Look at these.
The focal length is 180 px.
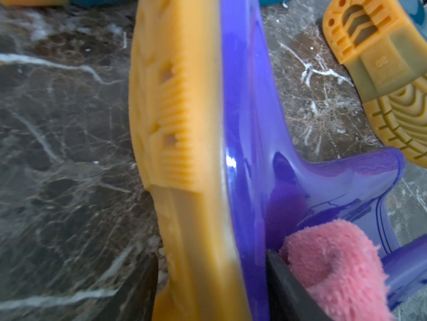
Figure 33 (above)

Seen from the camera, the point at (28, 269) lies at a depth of eighty-four millimetres.
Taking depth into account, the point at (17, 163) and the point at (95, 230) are fifty millimetres apart.
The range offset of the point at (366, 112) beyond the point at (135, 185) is one hundred thirty-three millimetres.
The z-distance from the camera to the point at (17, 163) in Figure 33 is eighty-nine millimetres.
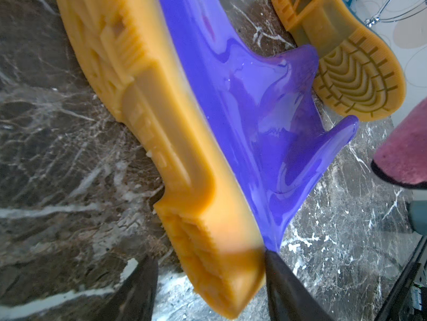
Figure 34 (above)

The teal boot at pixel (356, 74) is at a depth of two hundred forty-four millimetres.
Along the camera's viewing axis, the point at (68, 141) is one hundred three millimetres out.
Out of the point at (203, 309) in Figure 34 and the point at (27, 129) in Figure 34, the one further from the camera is the point at (203, 309) in Figure 34.
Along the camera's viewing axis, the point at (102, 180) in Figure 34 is one hundred eight millimetres out.
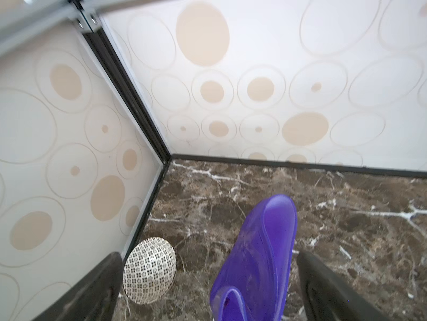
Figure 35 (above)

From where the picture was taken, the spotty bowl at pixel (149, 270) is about three hundred sixty-four millimetres away.
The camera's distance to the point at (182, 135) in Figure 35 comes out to five hundred seventy-one millimetres.
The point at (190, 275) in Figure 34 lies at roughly one hundred two millimetres from the camera.
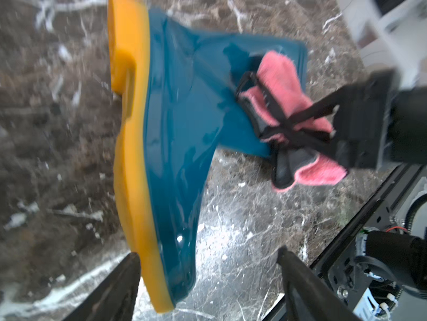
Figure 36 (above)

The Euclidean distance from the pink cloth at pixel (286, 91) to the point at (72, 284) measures two hundred seventy-one millimetres.
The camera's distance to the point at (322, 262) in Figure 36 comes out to two hundred sixty-six millimetres.
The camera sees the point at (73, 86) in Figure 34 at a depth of one hundred nine millimetres.
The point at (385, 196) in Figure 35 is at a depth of four hundred twenty-eight millimetres.
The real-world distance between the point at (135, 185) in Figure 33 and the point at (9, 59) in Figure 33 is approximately ninety-three millimetres.
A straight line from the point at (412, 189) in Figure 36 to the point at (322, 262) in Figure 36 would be three hundred five millimetres long.
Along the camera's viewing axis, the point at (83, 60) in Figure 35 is three hundred sixty millimetres out.
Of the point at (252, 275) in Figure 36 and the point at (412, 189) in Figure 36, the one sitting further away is the point at (412, 189) in Figure 36.
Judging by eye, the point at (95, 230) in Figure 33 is ninety-seven millimetres from the camera.
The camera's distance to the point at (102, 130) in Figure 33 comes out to one hundred eight millimetres.
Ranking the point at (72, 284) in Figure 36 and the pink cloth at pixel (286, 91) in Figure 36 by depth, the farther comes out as the pink cloth at pixel (286, 91) in Figure 36.
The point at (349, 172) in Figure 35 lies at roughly four hundred seventy-seven millimetres from the camera.
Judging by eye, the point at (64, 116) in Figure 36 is one hundred sixty-seven millimetres from the camera.
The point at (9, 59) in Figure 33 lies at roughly ninety-five millimetres from the camera.
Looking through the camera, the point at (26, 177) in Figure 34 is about ninety millimetres away.
